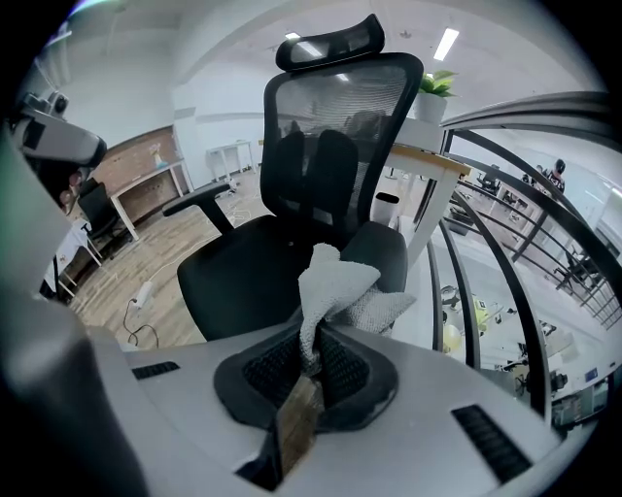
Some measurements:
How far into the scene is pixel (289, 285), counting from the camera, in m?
The camera is 0.368 meters from pixel (289, 285).

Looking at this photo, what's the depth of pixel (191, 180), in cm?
It's 222.4 centimeters away.

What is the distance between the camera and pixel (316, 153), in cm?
I'd estimate 37.5 centimeters.

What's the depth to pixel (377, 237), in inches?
Depth: 7.8 inches.

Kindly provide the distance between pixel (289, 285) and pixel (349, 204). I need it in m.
It's about 0.270 meters.

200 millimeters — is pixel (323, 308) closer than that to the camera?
yes

